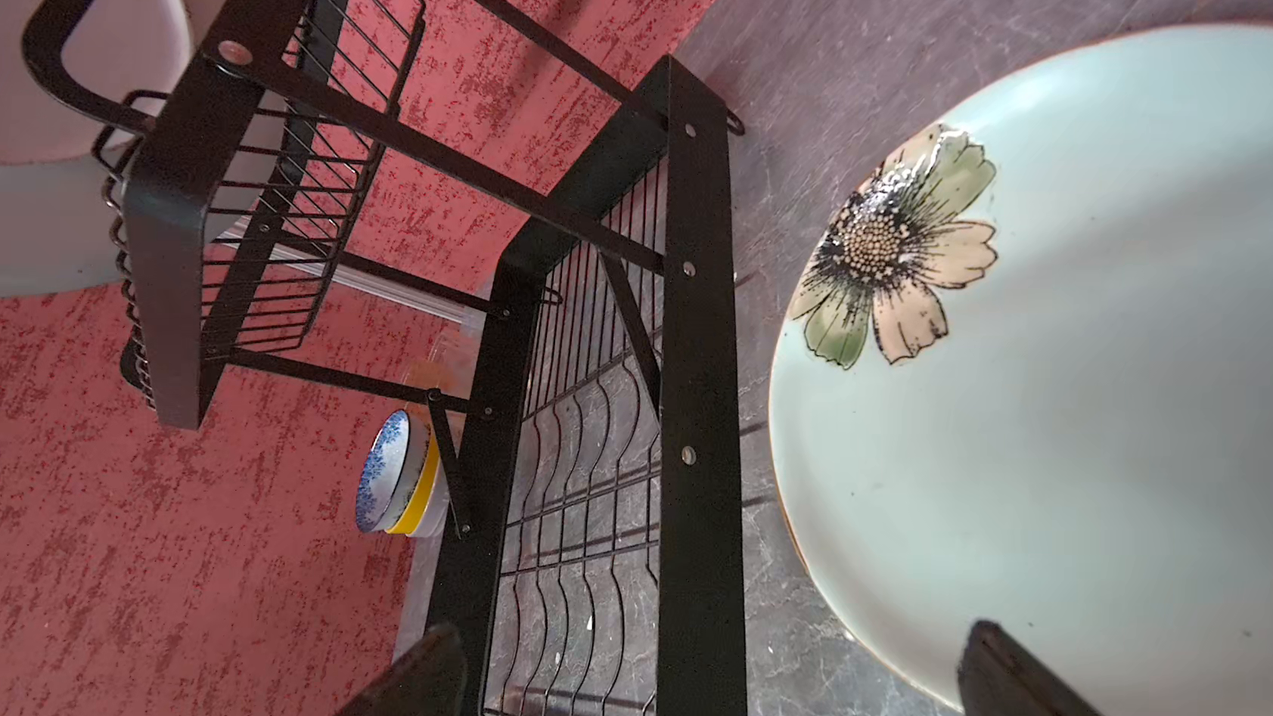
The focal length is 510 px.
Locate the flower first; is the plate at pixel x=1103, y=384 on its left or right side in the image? Right
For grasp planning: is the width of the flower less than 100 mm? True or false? True
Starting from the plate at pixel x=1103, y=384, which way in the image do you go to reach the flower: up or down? Up
